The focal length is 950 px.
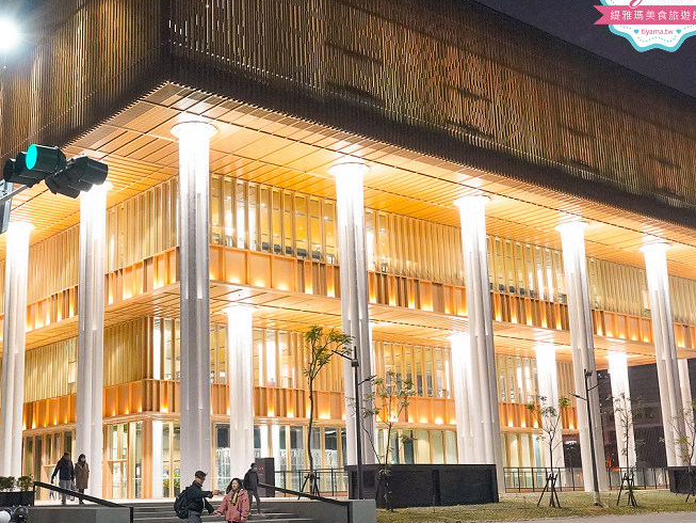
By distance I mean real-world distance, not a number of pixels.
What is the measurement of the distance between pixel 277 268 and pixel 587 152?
15006mm

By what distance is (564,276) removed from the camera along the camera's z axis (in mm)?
51436

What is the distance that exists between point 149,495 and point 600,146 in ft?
80.4

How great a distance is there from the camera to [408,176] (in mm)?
37550

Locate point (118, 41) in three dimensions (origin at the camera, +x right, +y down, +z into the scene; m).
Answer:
(-7.23, -6.96, 29.43)

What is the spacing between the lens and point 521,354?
56.1 meters

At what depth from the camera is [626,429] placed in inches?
1654

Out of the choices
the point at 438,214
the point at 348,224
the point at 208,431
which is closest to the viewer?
the point at 208,431

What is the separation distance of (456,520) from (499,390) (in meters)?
26.7

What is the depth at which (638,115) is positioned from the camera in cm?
4628

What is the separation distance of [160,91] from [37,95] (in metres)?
8.67

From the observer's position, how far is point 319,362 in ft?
115

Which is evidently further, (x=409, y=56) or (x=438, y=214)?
(x=438, y=214)

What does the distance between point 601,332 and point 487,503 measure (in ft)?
67.6

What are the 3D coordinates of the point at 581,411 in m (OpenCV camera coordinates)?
(10.00, 6.44, 42.44)

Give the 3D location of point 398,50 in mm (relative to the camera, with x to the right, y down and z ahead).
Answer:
(1789, -7588, 34464)

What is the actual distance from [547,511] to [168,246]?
16365 millimetres

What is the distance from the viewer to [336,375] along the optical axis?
4408 centimetres

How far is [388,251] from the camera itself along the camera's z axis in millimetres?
42593

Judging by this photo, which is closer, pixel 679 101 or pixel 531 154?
pixel 531 154

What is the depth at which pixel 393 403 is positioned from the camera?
152ft

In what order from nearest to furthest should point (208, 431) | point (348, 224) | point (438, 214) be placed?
1. point (208, 431)
2. point (348, 224)
3. point (438, 214)
